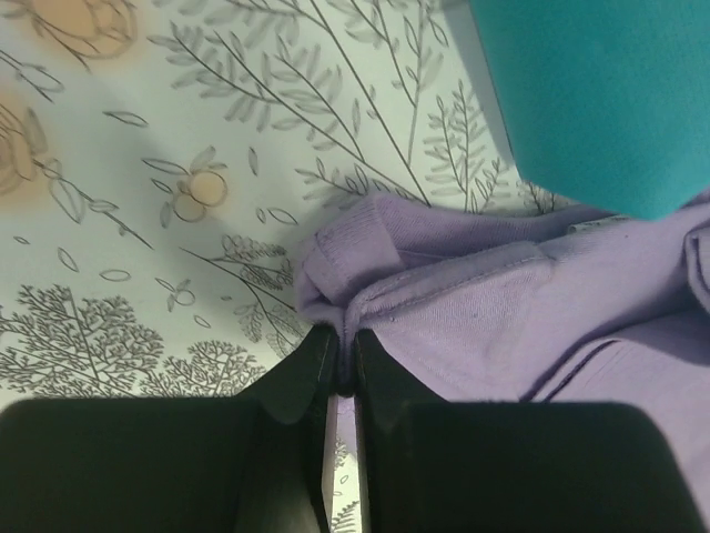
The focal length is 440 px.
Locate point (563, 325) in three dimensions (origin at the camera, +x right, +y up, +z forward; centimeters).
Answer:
(9.1, -2.3, 18.1)

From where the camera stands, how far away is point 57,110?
0.097 metres

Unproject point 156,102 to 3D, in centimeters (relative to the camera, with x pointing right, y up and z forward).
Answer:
(-4.4, 3.9, 10.1)

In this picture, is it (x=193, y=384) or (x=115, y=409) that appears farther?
(x=193, y=384)

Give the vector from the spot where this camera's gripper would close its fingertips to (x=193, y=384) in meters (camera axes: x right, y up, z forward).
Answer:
(-0.053, -0.023, 0.005)

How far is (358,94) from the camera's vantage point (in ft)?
0.365

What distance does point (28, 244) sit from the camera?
4.42 inches

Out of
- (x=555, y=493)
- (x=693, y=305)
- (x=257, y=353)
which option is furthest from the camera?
(x=693, y=305)

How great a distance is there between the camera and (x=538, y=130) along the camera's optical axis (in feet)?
0.342

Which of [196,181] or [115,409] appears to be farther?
[196,181]

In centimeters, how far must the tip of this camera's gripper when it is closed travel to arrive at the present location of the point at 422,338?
3.0

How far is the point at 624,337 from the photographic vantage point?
0.615ft

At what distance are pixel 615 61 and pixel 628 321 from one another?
0.142m

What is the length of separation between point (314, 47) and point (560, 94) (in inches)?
2.25

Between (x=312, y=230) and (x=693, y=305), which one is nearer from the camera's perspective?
(x=312, y=230)

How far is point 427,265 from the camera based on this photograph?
0.475ft

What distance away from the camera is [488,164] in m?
0.132

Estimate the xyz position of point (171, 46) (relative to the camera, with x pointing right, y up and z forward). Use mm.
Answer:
(-39, 50, 95)

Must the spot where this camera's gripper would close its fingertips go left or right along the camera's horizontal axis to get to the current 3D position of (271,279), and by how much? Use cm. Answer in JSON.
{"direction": "left", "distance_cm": 2.2}

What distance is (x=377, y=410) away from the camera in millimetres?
70

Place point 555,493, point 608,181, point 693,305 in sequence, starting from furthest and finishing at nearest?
point 693,305
point 608,181
point 555,493

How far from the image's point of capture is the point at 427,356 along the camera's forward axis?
0.543 ft

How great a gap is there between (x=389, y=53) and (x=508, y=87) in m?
0.030

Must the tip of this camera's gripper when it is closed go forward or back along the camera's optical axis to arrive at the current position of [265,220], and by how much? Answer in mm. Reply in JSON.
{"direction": "back", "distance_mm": 25}

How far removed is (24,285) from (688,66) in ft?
0.539

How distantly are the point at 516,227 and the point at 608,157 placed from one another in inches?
1.96
